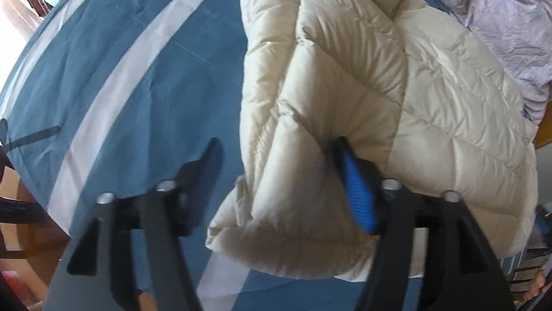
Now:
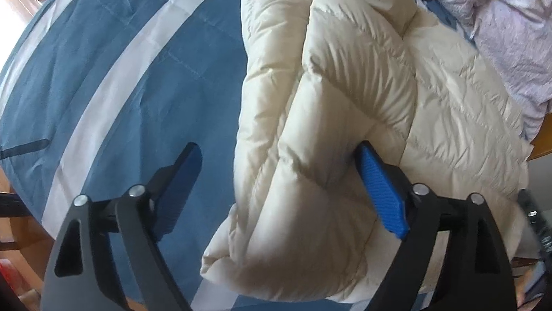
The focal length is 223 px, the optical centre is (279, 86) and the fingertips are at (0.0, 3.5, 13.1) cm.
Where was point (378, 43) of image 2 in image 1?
[366, 20]
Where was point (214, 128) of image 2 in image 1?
[219, 105]
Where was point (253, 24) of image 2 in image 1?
[251, 9]
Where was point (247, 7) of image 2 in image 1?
out of view
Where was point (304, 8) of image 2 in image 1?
out of view
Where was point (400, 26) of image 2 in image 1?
[389, 10]
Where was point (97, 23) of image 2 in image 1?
[107, 20]
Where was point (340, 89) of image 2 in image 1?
[332, 56]
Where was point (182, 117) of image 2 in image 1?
[189, 97]
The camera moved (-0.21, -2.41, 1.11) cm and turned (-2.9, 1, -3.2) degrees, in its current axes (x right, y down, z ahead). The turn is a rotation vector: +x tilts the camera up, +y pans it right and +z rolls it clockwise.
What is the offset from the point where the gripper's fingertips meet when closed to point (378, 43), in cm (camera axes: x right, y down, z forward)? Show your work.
Same point in image 1: (366, 20)
Lens distortion: small
With the camera's turn undone = (366, 20) rotated by (2.9, -1, 3.2) degrees = (367, 13)
Shift in y = 13 - 43 = -30 px
Pixels from centre = 13 - 86 = -73 px
Depth = (focal length * move down - pixels from centre * move ahead) / shift = (223 * (-2.41) - (-73) * 1.11) / (-30) = (-537.43 - (-81.03)) / (-30) = -456.4 / (-30) = 15.2 cm
Right of the camera ~ 7.4 cm
Down from the camera ~ -3.2 cm
Offset = (right, down, depth) - fingertips = (7.4, -3.2, 15.2) - (0.0, 3.5, 13.1) = (7.4, -6.7, 2.1) cm
If I closed now, would that point be between the fingertips? no
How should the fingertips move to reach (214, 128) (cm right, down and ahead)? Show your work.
Same point in image 1: (219, 105)
Lens distortion: small
With the camera's turn undone = (219, 105) rotated by (2.9, -1, 3.2) degrees = (214, 90)
Shift in y = 90 - 128 = -38 px
Pixels from centre = 90 - 86 = 4 px
Depth = (focal length * move down - pixels from centre * move ahead) / shift = (223 * (-2.41) - 4 * 1.11) / (-38) = (-537.43 - 4.44) / (-38) = -541.87 / (-38) = 14.3 cm
Right of the camera ~ -4.4 cm
Down from the camera ~ 2.8 cm
Offset = (right, down, depth) - fingertips = (-4.4, 2.8, 14.3) - (0.0, 3.5, 13.1) = (-4.4, -0.7, 1.2) cm
If I closed now, would that point be between the fingertips? maybe
